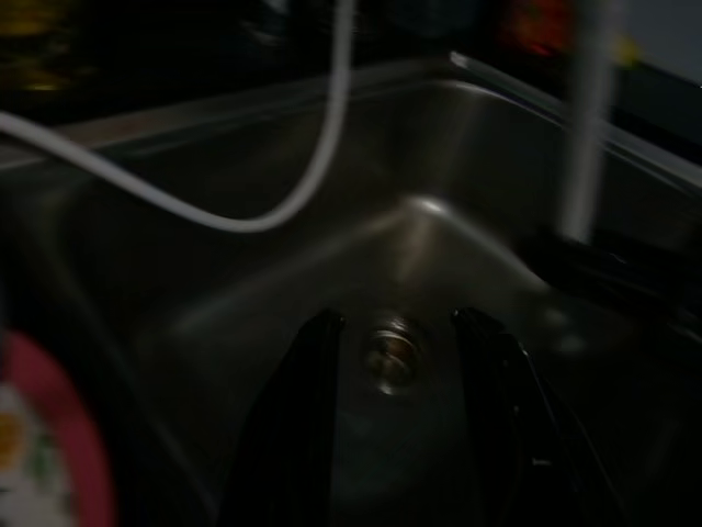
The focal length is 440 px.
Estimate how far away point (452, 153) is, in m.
0.562
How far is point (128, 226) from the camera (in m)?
0.298
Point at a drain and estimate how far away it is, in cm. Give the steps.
Position in the image: (391, 354)
Edges: (376, 329), (406, 388)
Span in pixels = sqrt((406 - 376)^2 + (388 - 329)^2) = 66 px
Actual span: about 7.0 cm
Depth = focal length * actual span / span in pixels = 440 * 7.0 / 66 = 46.7 cm
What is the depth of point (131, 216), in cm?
29.9
